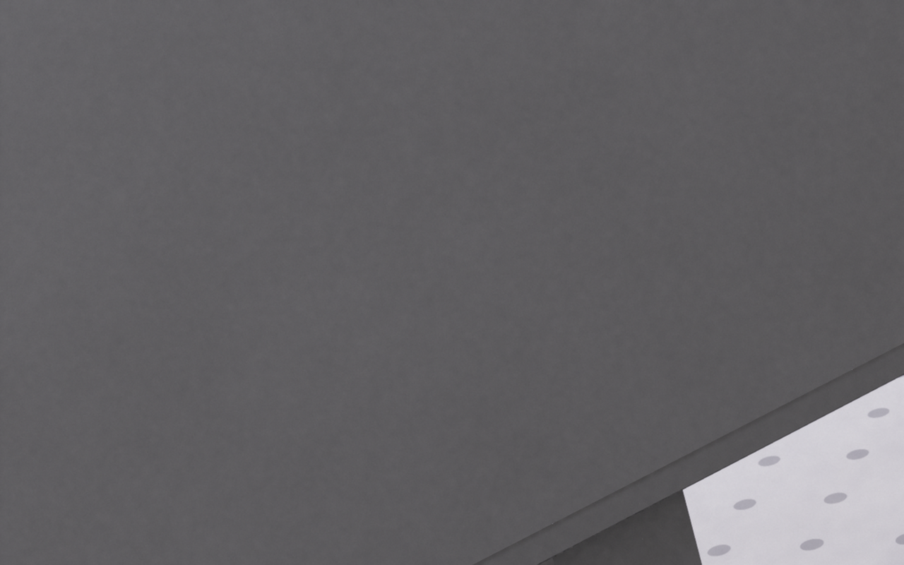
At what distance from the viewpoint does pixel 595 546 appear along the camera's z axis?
94.9 cm

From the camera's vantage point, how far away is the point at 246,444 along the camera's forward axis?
864mm

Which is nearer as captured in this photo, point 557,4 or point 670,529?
point 557,4

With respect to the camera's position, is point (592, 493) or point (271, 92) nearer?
point (271, 92)

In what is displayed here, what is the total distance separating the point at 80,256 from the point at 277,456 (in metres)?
0.094

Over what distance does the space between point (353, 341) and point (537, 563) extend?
10.7 centimetres

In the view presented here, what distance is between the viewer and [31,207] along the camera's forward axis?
0.815 metres

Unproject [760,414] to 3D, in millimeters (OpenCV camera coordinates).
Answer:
(106, 45, 962)

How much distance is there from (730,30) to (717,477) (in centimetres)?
39.5

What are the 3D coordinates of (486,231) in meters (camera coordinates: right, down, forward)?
(0.011, -0.016, 0.894)

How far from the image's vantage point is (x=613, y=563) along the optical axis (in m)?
0.954

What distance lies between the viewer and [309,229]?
86.2 centimetres

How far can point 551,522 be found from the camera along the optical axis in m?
0.926

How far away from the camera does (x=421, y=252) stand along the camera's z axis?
88.4 centimetres

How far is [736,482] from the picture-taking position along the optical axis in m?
1.273

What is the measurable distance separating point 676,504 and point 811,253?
0.321ft

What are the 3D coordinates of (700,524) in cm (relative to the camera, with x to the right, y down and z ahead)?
(11.0, 10.7, 124.2)

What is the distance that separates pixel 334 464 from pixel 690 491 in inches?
16.67

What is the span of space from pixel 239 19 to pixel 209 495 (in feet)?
0.478

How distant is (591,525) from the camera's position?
93.5cm
